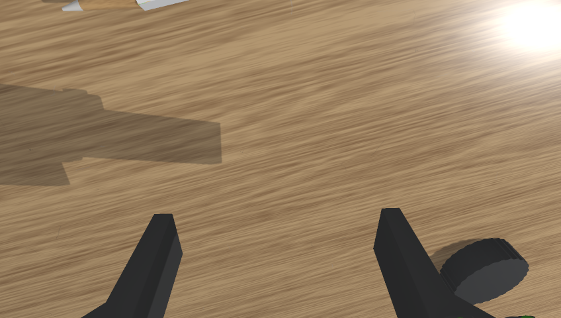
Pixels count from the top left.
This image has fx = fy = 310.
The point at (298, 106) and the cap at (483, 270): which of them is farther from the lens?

the cap at (483, 270)

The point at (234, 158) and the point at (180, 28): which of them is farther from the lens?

the point at (234, 158)

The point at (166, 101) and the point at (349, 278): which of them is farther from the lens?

the point at (349, 278)

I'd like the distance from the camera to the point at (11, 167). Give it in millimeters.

127 mm

